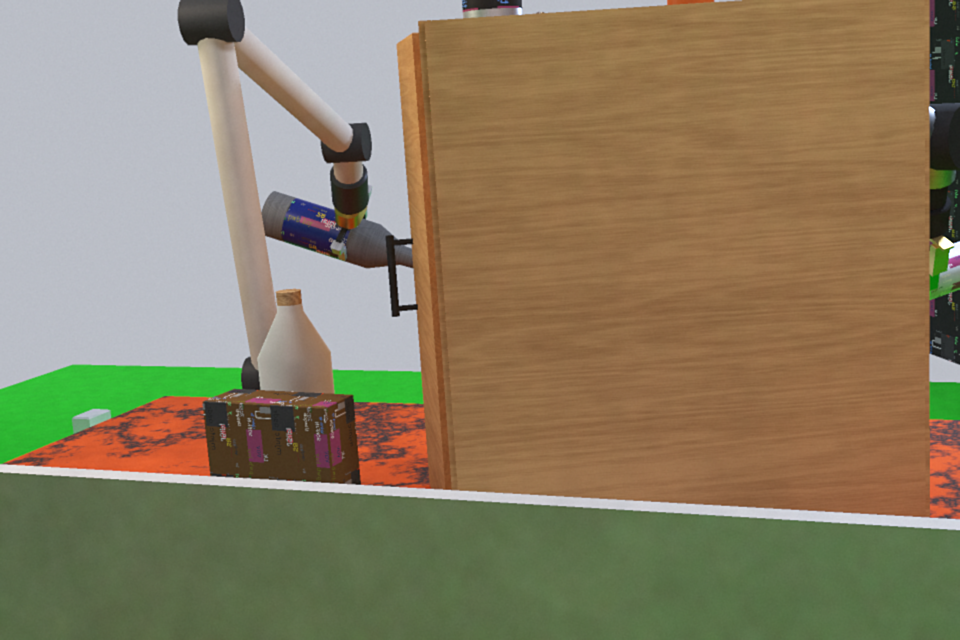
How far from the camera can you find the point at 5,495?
107.8 cm

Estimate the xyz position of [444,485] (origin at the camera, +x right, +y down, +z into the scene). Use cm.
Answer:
(-4.2, 19.7, 147.9)

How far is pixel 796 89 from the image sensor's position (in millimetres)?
1209

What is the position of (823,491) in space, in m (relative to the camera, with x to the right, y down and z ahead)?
(0.355, 0.177, 1.282)

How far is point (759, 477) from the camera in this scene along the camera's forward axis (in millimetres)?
1276

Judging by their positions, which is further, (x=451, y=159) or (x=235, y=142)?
(x=235, y=142)

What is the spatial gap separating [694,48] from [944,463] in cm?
77.3

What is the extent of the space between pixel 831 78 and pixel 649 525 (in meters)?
0.555

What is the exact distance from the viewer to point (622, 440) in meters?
1.263

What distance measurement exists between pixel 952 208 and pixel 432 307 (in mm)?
5003

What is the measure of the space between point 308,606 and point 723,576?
13.16 inches

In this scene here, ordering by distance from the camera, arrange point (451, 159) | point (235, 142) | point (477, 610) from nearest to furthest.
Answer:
point (477, 610)
point (451, 159)
point (235, 142)

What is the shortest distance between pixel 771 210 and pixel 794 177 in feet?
0.128

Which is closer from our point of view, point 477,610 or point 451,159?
point 477,610

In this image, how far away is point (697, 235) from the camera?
123.0 cm

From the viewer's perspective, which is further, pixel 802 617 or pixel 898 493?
pixel 898 493

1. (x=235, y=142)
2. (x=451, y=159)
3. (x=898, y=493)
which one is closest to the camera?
(x=451, y=159)

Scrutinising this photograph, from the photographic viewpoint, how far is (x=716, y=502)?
1279mm

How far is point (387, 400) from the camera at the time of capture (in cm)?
597.1

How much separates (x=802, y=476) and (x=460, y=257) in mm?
420

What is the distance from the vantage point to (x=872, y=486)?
1.284 m

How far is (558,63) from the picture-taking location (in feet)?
3.918

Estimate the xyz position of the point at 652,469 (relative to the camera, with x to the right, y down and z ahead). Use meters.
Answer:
(0.176, 0.153, 1.270)
